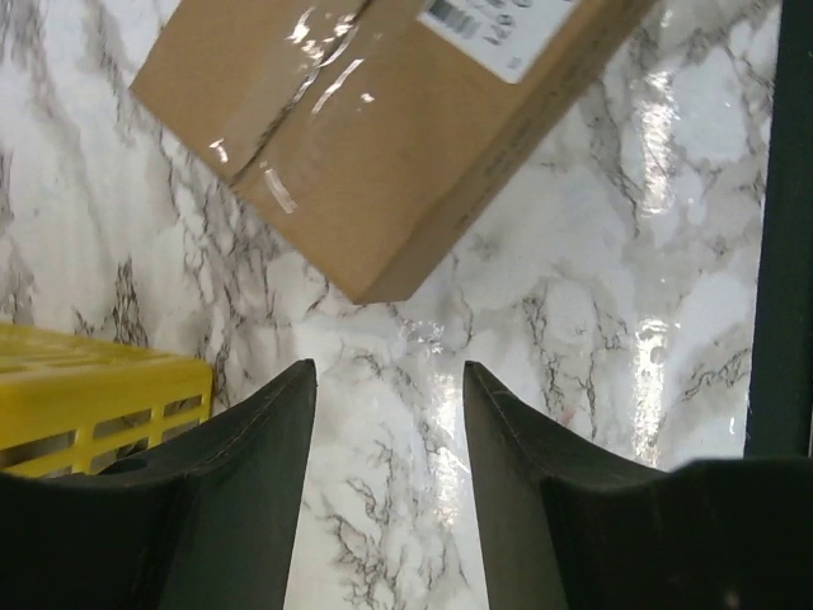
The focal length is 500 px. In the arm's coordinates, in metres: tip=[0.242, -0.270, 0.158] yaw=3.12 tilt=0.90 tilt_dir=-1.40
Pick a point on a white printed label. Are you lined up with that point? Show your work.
White printed label: at (503, 34)
Spot straight below the gripper: (457, 342)
Error right in the image: about 0.031 m
Error up in the image: about 0.121 m
Image right, in the arm's axes = (cos(yaw), sin(yaw)) = (cos(3.12), sin(3.12)) = (-1.000, 0.022)
Image up, in the arm's axes = (-sin(yaw), cos(yaw)) = (-0.022, -1.000)
Move = error right * image right + error up * image up = 0.031 * (-1.000, 0.022) + 0.121 * (-0.022, -1.000) = (-0.034, -0.120) m
New position = tip + move = (0.242, -0.270) + (-0.034, -0.120) = (0.208, -0.390) m
Length of the move = sqrt((-0.034)^2 + (-0.120)^2) = 0.125 m
Lined up (within 0.02 m)? 0.125 >= 0.02, so no
